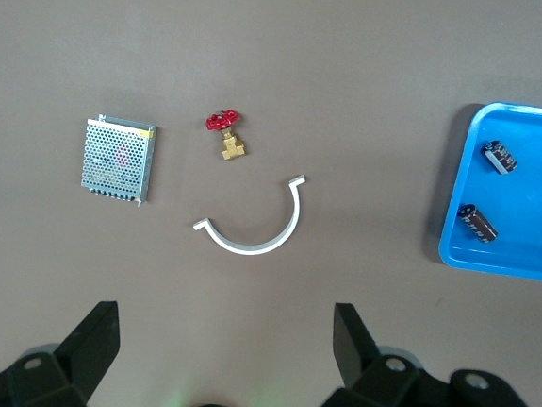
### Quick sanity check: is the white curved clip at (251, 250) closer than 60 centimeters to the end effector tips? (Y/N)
Y

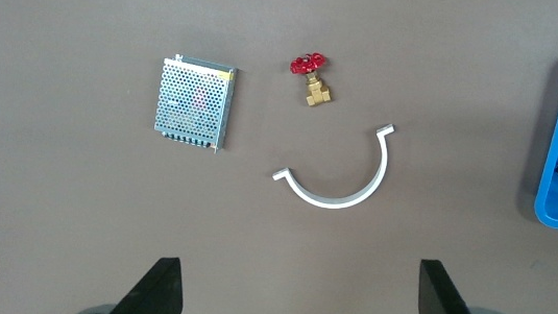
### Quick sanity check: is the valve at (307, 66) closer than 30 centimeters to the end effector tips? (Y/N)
N

